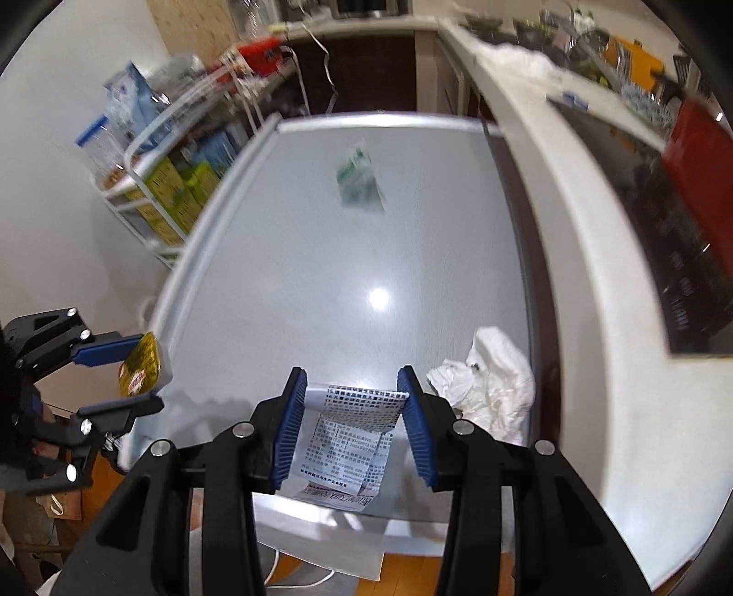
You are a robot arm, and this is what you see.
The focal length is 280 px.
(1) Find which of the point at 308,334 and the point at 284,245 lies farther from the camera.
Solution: The point at 284,245.
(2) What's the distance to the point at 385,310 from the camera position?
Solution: 24.8 cm.
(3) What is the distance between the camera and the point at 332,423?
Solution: 11.5 cm.
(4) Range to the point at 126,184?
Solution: 41.5 cm.
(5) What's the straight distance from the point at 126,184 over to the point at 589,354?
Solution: 73.8 cm.
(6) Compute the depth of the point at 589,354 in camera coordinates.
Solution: 9.5 cm.
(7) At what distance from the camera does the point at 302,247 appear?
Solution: 29.2 cm.
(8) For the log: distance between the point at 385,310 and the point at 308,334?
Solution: 7.2 cm.
